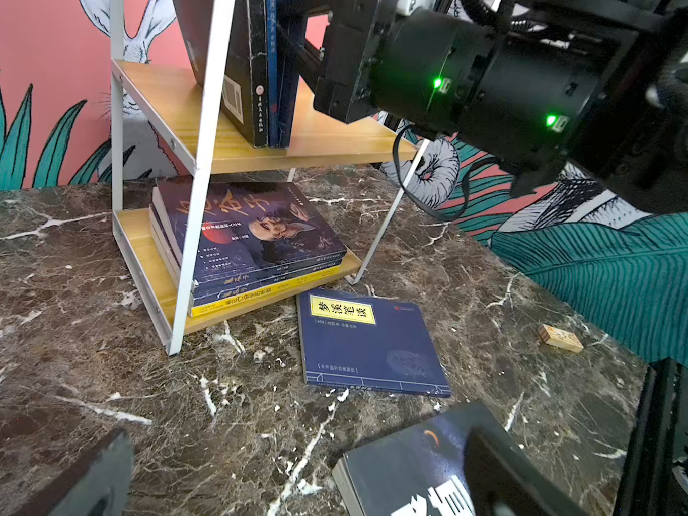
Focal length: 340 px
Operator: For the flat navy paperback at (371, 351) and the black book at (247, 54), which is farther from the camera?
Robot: flat navy paperback
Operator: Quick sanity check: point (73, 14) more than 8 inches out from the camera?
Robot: yes
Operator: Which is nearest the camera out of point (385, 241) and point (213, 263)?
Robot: point (213, 263)
